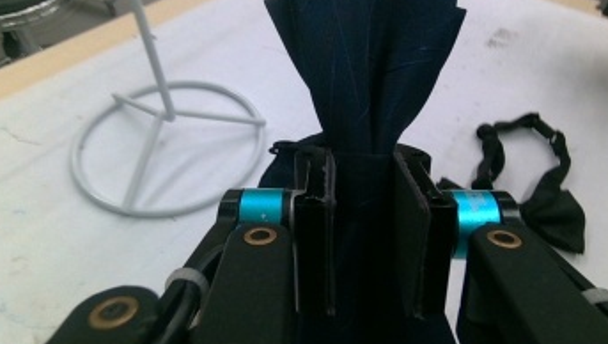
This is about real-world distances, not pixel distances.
Query: Could you work out the distance between the spot at pixel (256, 31) and the spot at pixel (208, 188)?
Result: About 20.6 cm
Query: camera to the spot at pixel (208, 188) distance pls
Result: About 26.7 cm
Query: Does the spot at pixel (256, 31) lie beyond 20 cm of the camera?
Result: Yes
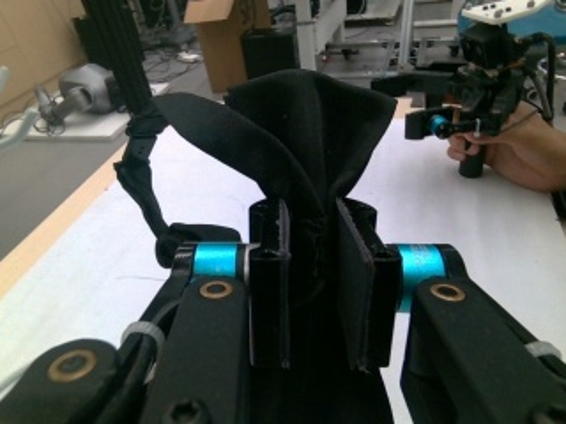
Query: Could you work out the distance between the spot at pixel (280, 45) and the spot at pixel (504, 170)?
Result: About 185.0 cm
Query: camera to the spot at pixel (4, 43) distance pls
Result: About 239.7 cm
Query: Does the spot at pixel (280, 45) lie beyond 130 cm of the camera?
Result: Yes
